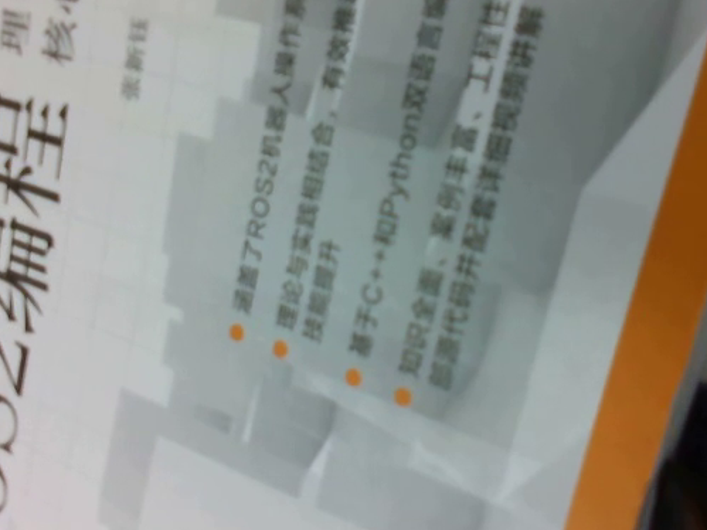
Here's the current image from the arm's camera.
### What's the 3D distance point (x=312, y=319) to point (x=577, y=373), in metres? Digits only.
0.040

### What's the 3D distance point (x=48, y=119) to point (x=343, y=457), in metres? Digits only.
0.076

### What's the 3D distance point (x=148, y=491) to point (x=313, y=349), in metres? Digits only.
0.042

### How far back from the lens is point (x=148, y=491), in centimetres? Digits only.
14.7

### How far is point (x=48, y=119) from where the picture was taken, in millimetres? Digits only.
149

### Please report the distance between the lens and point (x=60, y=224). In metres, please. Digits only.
0.150

